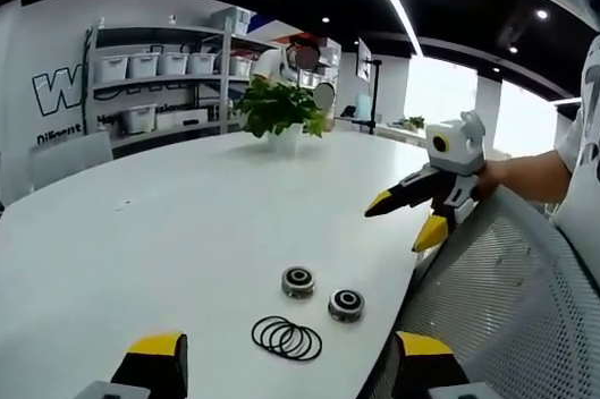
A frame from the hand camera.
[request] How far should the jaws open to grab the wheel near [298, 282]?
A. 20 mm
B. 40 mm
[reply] B
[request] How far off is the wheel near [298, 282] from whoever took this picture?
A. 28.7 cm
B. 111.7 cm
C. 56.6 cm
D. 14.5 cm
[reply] A
